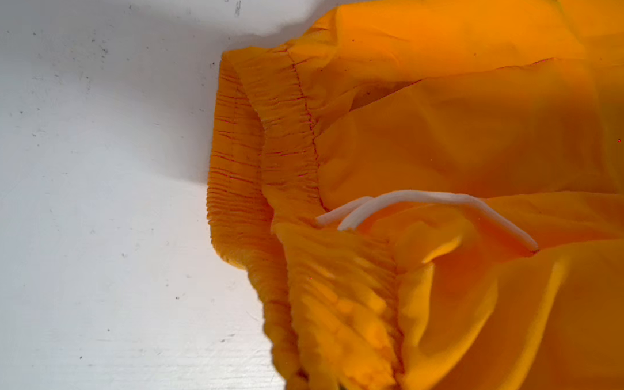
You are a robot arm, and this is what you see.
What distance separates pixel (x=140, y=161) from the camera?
0.263 meters

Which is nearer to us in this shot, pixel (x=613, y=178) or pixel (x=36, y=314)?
pixel (x=36, y=314)

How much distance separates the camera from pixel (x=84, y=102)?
0.253 meters

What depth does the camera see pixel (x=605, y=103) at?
0.394 meters

